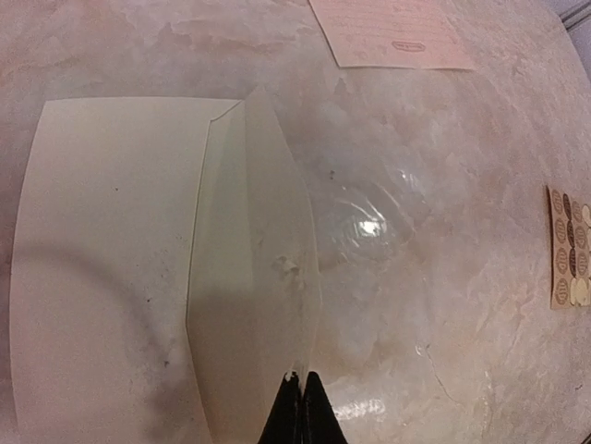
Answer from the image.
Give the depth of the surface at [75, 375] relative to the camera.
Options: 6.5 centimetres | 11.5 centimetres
11.5 centimetres
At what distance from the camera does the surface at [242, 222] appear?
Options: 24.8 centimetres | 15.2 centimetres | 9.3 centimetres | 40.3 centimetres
15.2 centimetres
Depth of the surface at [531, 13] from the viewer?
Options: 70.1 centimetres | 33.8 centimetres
33.8 centimetres
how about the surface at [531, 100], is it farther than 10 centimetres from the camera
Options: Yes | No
Yes
